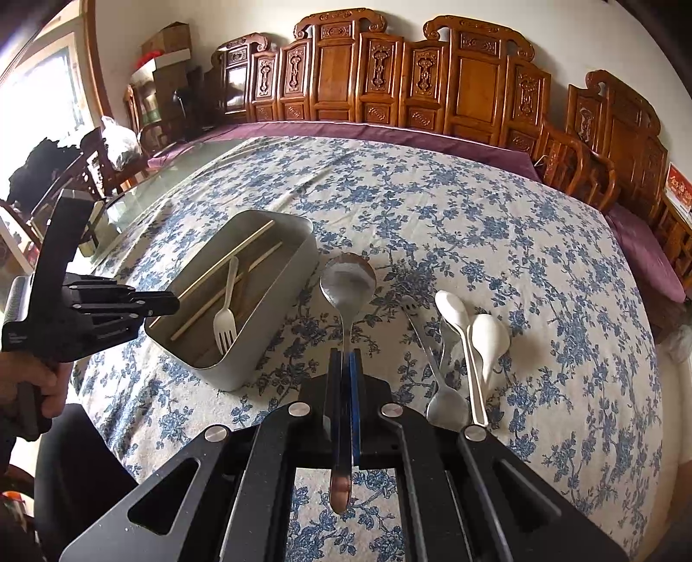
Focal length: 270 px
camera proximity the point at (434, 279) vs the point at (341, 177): The point at (434, 279)
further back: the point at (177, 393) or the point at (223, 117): The point at (223, 117)
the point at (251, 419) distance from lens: 21 centimeters
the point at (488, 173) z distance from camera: 51 centimeters
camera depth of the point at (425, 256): 33 centimeters
